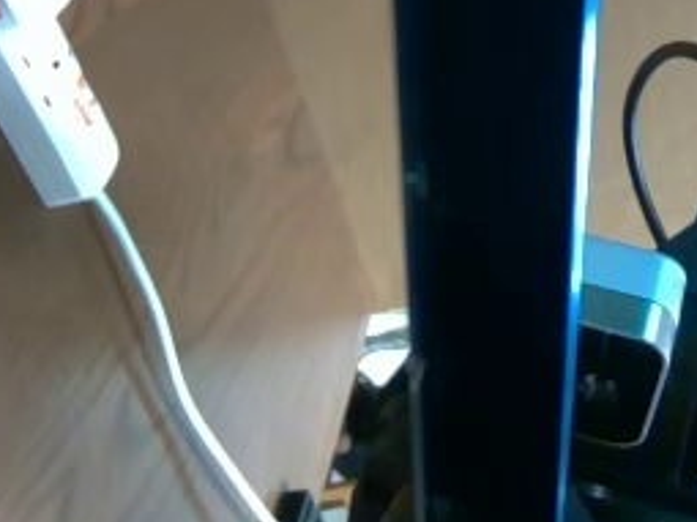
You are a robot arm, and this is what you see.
Input: Which is closer to the camera if you compare the surface at 296,200 and the surface at 58,184?
Output: Between the surface at 296,200 and the surface at 58,184, the one that comes first in depth is the surface at 58,184.
Input: What's the distance to the surface at 80,463 from the camera position?
Output: The depth of the surface at 80,463 is 0.524 metres.
Input: How far back from the lens is the surface at 31,151?
Output: The camera depth at the surface at 31,151 is 0.510 metres.
Input: Work out which of the surface at 72,474 and the surface at 184,367 is closer to the camera.
Output: Checking the surface at 72,474 against the surface at 184,367, the one with less depth is the surface at 72,474.
